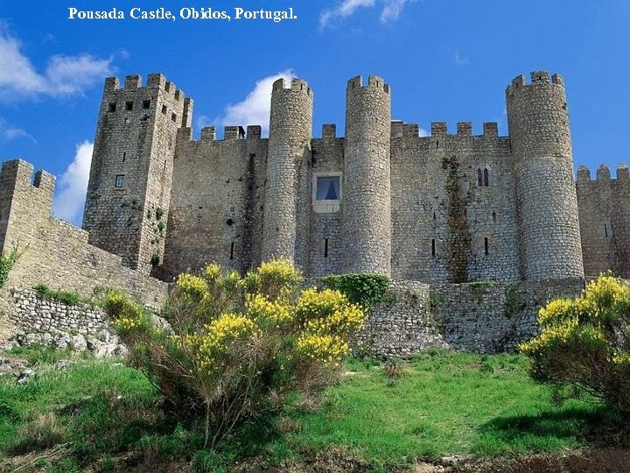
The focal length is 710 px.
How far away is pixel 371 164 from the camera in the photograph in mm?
30984

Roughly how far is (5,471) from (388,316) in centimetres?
1424

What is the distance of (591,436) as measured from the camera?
14.7 metres

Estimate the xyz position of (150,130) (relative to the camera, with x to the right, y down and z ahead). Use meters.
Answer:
(-7.60, -4.89, 32.88)

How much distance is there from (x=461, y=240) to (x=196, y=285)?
17.0 m

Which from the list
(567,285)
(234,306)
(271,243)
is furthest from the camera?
(271,243)

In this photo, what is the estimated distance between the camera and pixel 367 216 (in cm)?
3005

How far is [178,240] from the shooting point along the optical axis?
33188mm

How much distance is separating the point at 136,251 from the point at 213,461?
18465 millimetres

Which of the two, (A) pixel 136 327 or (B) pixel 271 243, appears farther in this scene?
(B) pixel 271 243

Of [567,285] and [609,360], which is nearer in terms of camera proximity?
[609,360]

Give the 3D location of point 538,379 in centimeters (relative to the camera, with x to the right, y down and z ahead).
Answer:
(498, 319, 1581)

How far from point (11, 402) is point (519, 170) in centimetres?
2270

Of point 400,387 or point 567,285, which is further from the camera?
point 567,285

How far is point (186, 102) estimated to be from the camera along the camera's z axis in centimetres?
3631

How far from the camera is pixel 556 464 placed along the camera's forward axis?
43.9ft

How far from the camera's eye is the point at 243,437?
1517cm

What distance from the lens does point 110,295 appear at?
17016 mm

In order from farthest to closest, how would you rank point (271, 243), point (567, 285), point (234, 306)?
point (271, 243), point (567, 285), point (234, 306)

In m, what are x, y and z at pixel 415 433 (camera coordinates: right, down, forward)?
(2.20, 4.31, 15.58)

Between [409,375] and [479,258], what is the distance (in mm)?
11615

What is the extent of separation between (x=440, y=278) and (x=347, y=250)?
4.62m

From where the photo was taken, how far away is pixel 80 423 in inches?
611
